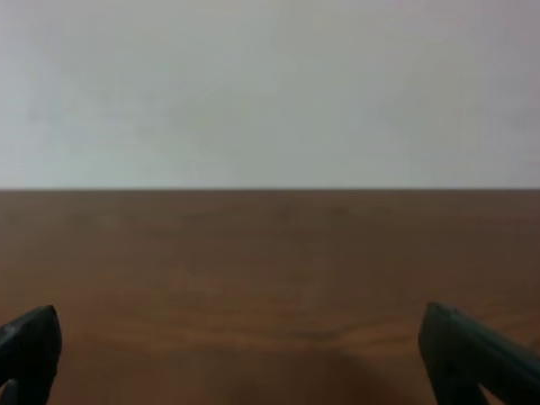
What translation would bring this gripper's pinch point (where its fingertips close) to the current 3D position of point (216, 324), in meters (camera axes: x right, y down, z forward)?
(-0.047, 0.092, 0.282)

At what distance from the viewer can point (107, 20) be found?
535 mm

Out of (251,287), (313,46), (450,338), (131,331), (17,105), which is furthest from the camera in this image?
(17,105)

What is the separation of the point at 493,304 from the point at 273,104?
0.399m

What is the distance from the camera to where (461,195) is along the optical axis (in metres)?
0.633

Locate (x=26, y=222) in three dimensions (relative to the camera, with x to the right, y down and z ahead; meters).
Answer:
(-0.391, 0.032, 0.551)

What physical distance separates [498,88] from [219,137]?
437mm

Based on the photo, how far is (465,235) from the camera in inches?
20.75

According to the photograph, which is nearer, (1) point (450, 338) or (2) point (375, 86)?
(1) point (450, 338)

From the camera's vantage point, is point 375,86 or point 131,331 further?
point 375,86

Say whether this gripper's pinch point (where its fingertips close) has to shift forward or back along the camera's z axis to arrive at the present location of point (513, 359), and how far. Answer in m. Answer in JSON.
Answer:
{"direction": "back", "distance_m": 0.022}

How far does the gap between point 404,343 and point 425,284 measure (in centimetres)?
10.0

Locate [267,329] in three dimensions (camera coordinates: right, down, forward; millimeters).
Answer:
(-4, 128, 372)

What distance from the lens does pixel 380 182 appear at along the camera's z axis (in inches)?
25.85

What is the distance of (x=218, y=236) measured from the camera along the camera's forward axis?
1.706 ft

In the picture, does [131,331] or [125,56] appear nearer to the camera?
[131,331]

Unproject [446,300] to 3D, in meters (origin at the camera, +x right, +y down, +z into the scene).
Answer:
(0.189, 0.107, 0.411)

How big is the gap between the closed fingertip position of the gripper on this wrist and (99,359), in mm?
305

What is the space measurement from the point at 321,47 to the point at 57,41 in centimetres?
41.3

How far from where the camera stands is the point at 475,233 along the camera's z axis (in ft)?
1.739

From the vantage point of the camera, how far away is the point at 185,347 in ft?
1.144

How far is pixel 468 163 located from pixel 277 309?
0.442 meters

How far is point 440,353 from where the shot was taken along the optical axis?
3.55 inches

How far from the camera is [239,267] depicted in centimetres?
46.0

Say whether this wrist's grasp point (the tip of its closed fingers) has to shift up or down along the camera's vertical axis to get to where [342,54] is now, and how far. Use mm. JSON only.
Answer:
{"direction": "up", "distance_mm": 257}

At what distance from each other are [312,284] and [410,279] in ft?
0.377

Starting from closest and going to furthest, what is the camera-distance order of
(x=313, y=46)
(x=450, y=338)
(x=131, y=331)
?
(x=450, y=338) < (x=131, y=331) < (x=313, y=46)
